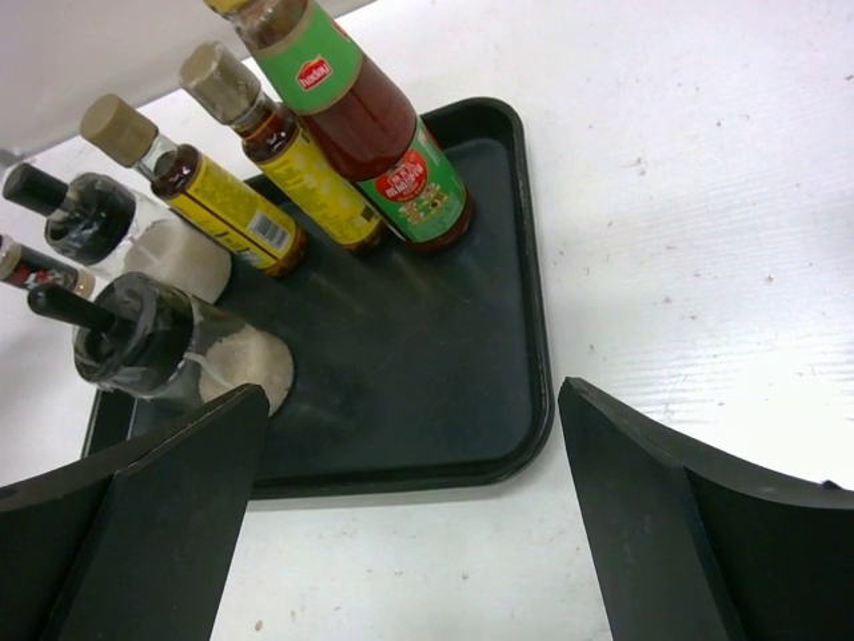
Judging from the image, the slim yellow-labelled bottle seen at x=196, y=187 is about 0.15m long.
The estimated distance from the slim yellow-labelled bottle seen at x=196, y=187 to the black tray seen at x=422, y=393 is 0.18m.
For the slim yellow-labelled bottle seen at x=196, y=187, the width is 0.04m.
